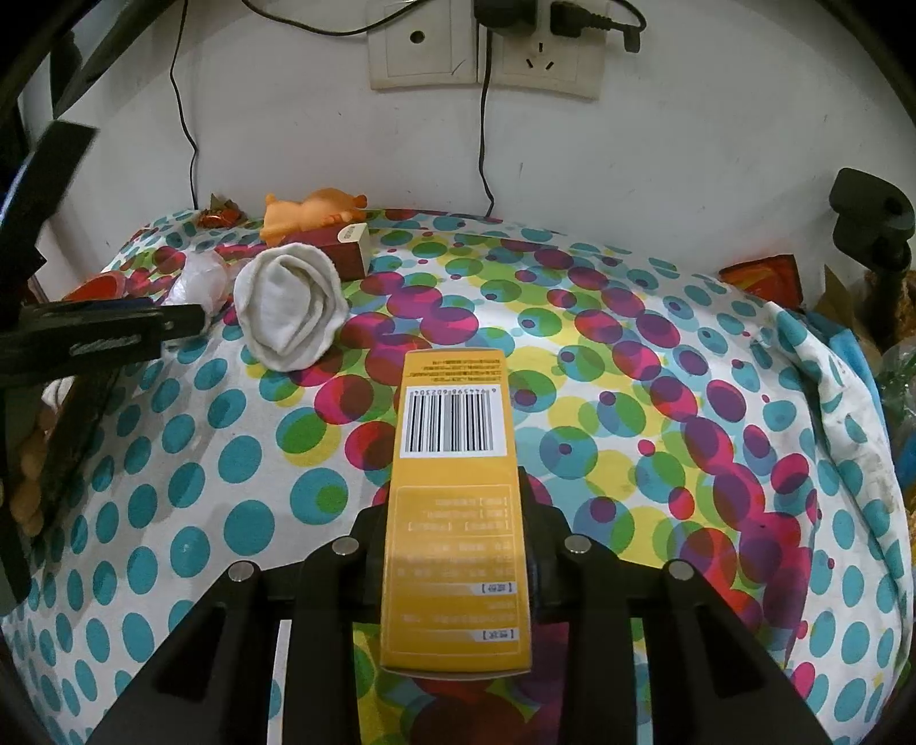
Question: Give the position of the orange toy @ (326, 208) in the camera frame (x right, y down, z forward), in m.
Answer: -0.094, -0.129, 0.214

